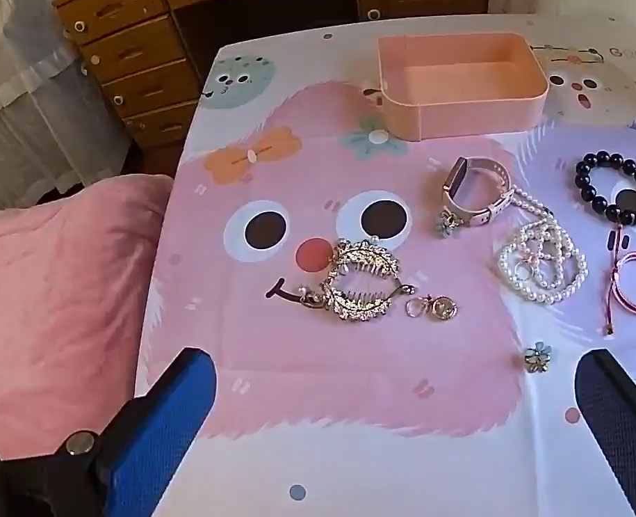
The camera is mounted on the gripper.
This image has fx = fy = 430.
Tell me the distance from the viewpoint to the spot at pixel (415, 337). I need it in centimetres. Format: JSON
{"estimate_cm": 32.6}

Tell me the distance from the viewpoint to the spot at pixel (498, 275). I need it in centimetres. Format: JSON
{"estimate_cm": 33.2}

Tell me the distance from the viewpoint to the spot at pixel (350, 269). I need it in centimetres. Format: JSON
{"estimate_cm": 36.7}

Tell me the distance from the viewpoint to the spot at pixel (335, 253). I need it in centimetres. Format: JSON
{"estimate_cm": 37.7}

Tell me the distance from the viewpoint to the spot at pixel (169, 73). I need it in centimetres. Format: JSON
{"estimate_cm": 114.2}

Tell me the distance from the viewpoint to the spot at pixel (527, 400). I need it in centimetres. Format: JSON
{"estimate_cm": 28.0}

Need depth of the spot at pixel (568, 351) from the camera. I need it in centimetres. Format: JSON
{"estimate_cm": 28.7}

